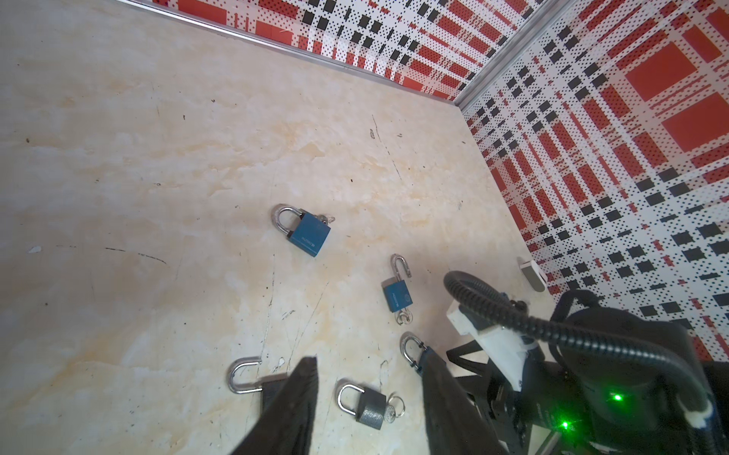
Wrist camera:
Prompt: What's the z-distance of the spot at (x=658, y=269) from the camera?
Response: 20.1in

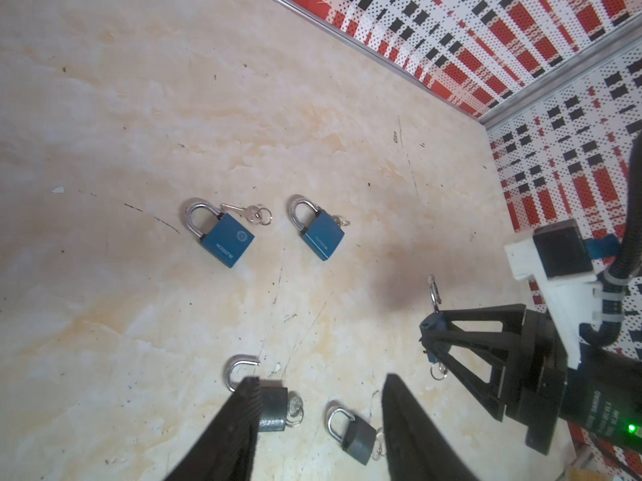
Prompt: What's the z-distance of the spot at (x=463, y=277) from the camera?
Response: 18.4in

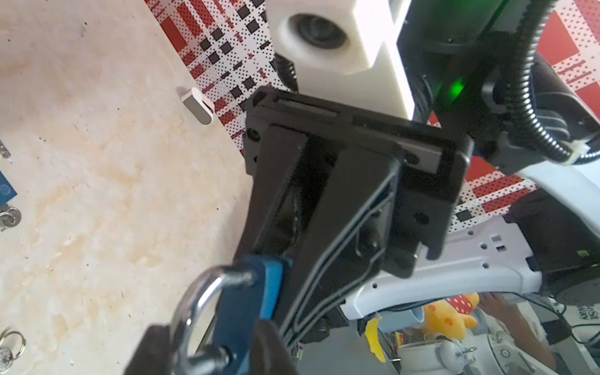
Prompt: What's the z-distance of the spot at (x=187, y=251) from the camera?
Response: 20.4in

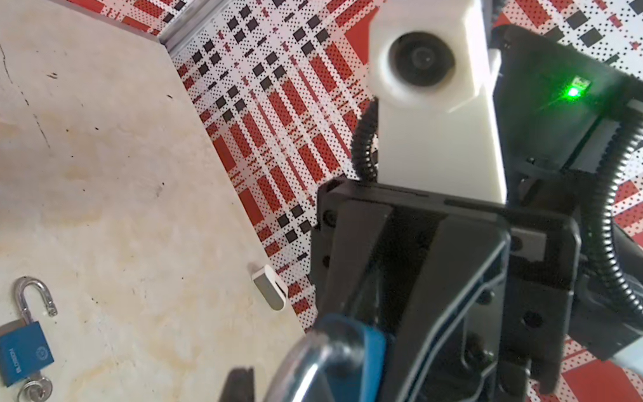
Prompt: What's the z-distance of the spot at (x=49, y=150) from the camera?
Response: 17.3in

